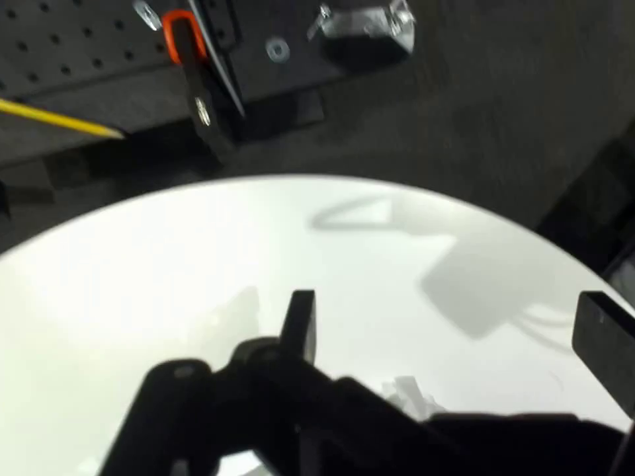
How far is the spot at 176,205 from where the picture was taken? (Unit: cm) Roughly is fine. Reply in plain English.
About 45 cm.
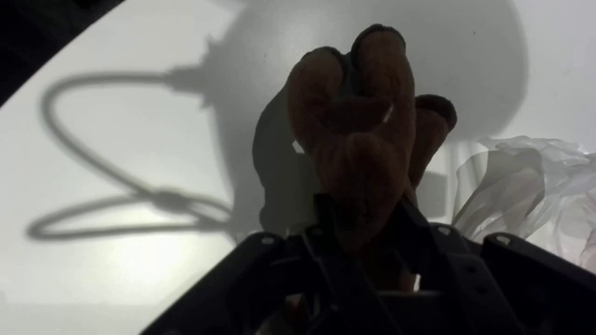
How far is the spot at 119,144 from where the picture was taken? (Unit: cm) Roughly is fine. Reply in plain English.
About 20 cm.
